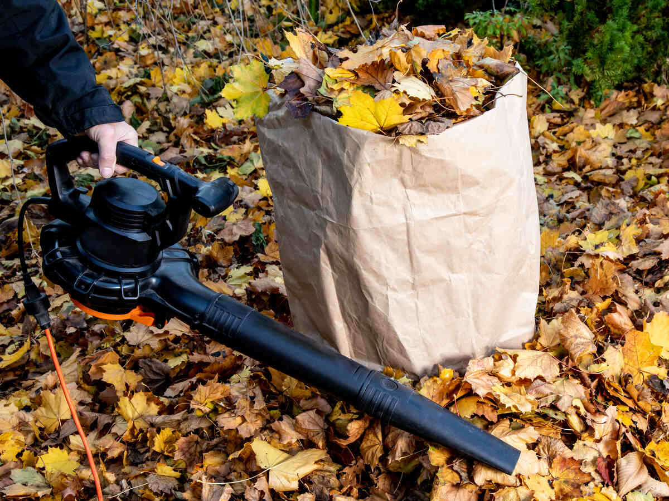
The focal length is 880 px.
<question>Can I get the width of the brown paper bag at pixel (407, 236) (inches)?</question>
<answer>Approximately 19.0 inches.</answer>
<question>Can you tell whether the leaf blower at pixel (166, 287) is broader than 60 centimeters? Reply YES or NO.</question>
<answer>NO.</answer>
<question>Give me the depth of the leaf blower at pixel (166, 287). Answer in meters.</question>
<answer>Approximately 1.545 meters.</answer>
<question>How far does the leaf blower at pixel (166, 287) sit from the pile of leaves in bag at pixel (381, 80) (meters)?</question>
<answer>Approximately 0.514 meters.</answer>
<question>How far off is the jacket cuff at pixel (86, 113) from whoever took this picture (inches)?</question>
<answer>Approximately 61.6 inches.</answer>
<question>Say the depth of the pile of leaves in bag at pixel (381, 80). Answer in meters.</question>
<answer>Approximately 1.471 meters.</answer>
